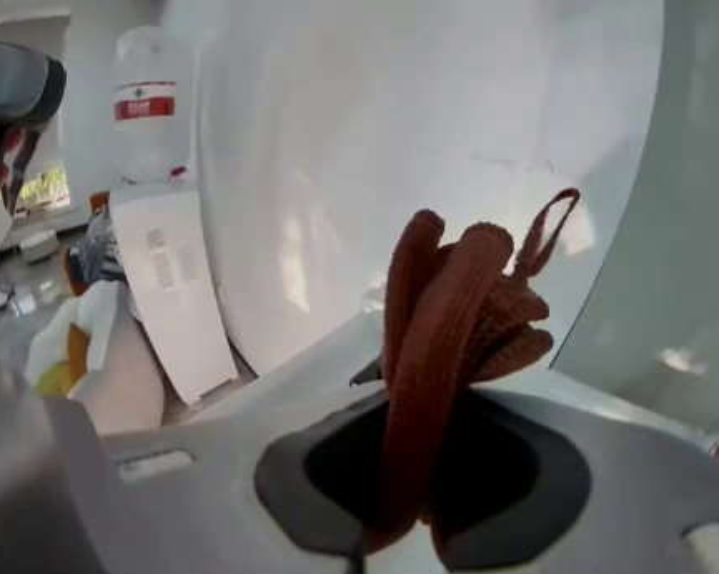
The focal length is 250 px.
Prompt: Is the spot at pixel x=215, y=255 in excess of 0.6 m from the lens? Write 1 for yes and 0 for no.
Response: 1

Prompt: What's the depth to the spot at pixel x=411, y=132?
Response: Around 0.246 m.

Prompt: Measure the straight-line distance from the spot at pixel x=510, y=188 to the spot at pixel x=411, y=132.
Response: Around 0.129 m.

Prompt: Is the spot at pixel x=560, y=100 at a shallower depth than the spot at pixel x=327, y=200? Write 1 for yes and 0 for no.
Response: 1

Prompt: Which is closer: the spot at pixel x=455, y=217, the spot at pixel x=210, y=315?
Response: The spot at pixel x=455, y=217.

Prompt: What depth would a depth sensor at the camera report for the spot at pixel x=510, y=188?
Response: Around 0.195 m.

